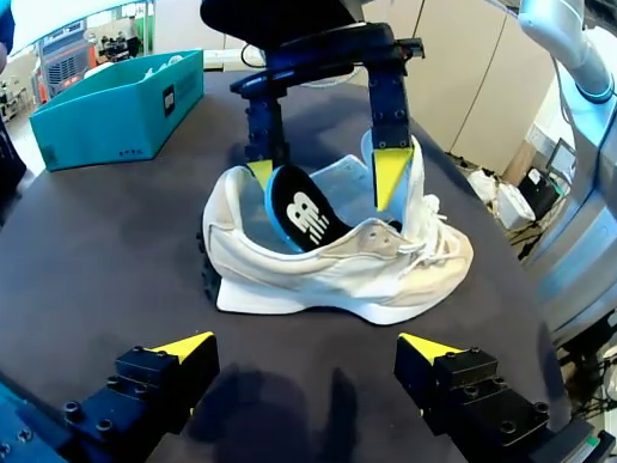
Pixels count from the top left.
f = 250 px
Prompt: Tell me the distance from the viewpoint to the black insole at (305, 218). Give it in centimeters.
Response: 17.0 centimeters

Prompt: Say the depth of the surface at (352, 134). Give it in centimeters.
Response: 52.0 centimeters

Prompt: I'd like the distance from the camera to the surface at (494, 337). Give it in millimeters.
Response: 234 millimeters

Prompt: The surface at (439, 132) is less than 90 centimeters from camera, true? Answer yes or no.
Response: No

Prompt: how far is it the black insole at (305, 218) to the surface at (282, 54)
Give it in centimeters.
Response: 11.2 centimeters

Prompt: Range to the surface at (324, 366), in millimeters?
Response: 199 millimeters

